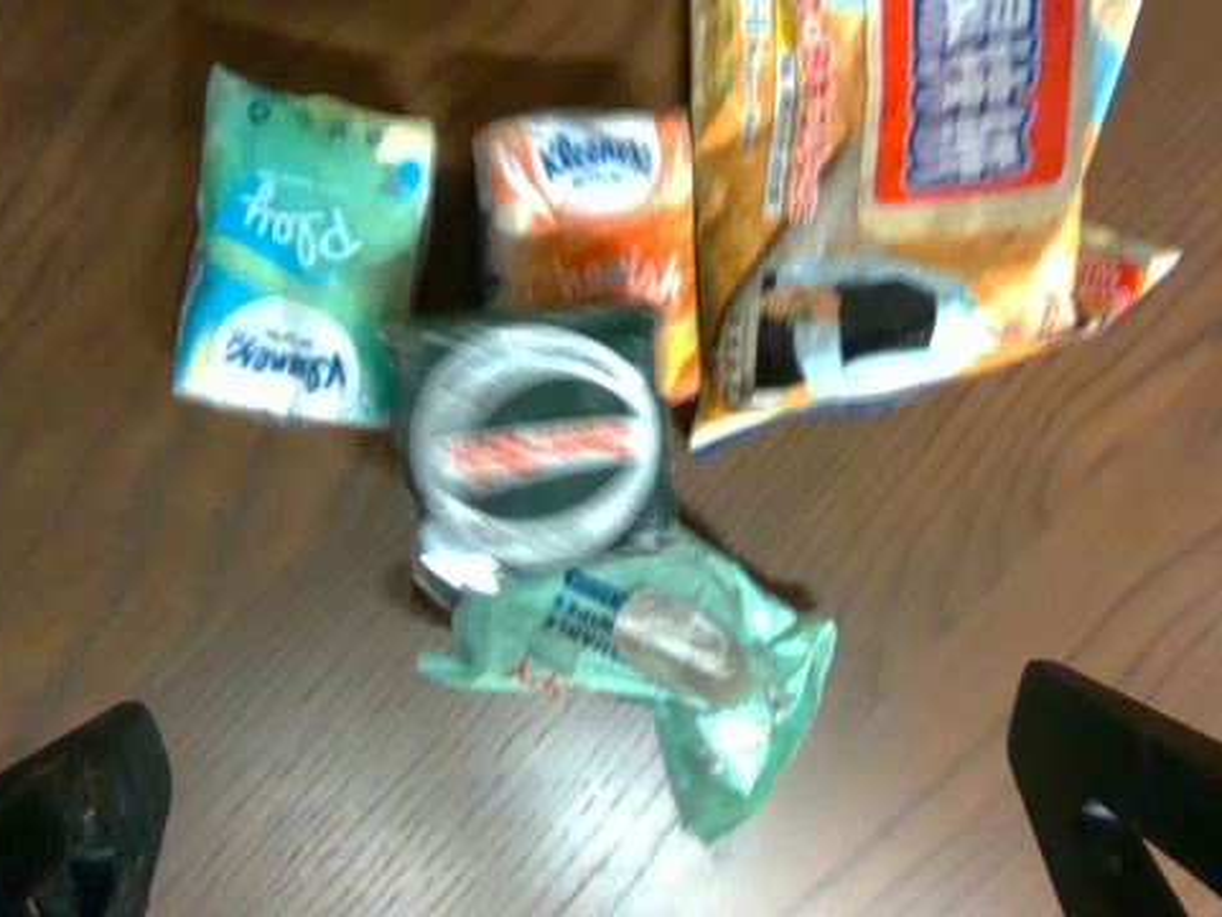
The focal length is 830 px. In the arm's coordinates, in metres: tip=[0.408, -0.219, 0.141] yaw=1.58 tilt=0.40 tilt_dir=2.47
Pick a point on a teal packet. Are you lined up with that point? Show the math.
Teal packet: at (314, 169)
Spot straight below the gripper: (453, 554)
Offset right in the image: about -0.029 m
Offset up in the image: about 0.087 m
Image right, in the arm's axes = (cos(yaw), sin(yaw)) = (cos(1.58), sin(1.58)) = (-0.009, 1.000)
Image up, in the arm's axes = (-sin(yaw), cos(yaw)) = (-1.000, -0.009)
Move = offset right * image right + offset up * image up = -0.029 * (-0.009, 1.000) + 0.087 * (-1.000, -0.009) = (-0.087, -0.030) m
Target = tip + move = (0.408, -0.219) + (-0.087, -0.030) = (0.321, -0.249) m
Length of the move = sqrt((-0.087)^2 + (-0.030)^2) = 0.092 m
Lined up (within 0.02 m)? 0.092 >= 0.02, so no
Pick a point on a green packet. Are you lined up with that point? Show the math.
Green packet: at (660, 627)
Spot straight below the gripper: (453, 554)
Offset right in the image: about 0.057 m
Offset up in the image: about -0.026 m
Image right, in the arm's axes = (cos(yaw), sin(yaw)) = (cos(1.58), sin(1.58)) = (-0.009, 1.000)
Image up, in the arm's axes = (-sin(yaw), cos(yaw)) = (-1.000, -0.009)
Move = offset right * image right + offset up * image up = 0.057 * (-0.009, 1.000) + (-0.026) * (-1.000, -0.009) = (0.025, 0.057) m
Target = tip + move = (0.408, -0.219) + (0.025, 0.057) = (0.433, -0.162) m
Length of the move = sqrt(0.025^2 + 0.057^2) = 0.062 m
Lined up (within 0.02 m)? 0.062 >= 0.02, so no
